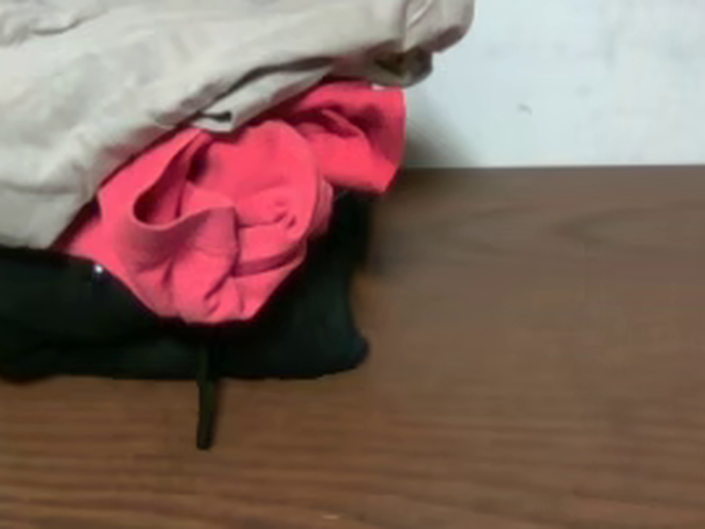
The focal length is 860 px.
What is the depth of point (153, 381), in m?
0.415
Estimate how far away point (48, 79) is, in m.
0.345
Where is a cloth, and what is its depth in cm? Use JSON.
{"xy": [205, 218], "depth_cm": 34.6}
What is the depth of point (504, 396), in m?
0.393
